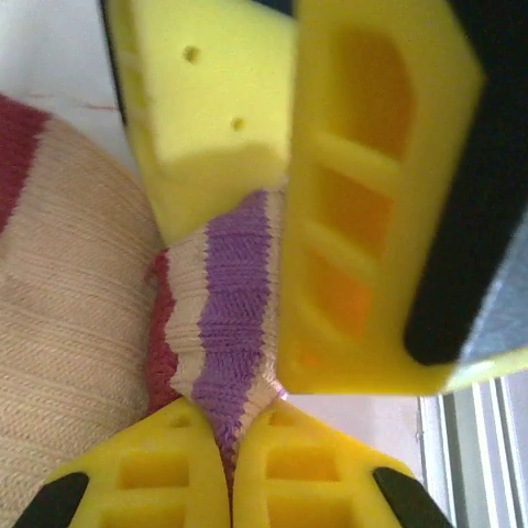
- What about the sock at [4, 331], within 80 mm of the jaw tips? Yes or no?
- yes
